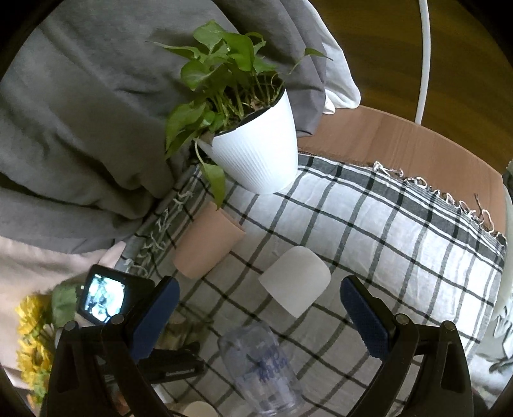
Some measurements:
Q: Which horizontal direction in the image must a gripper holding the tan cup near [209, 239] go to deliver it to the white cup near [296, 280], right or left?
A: right
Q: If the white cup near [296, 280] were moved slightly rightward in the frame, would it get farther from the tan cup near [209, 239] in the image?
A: yes
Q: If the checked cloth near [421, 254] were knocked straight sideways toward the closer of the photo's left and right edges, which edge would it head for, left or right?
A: right
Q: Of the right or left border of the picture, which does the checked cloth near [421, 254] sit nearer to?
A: right
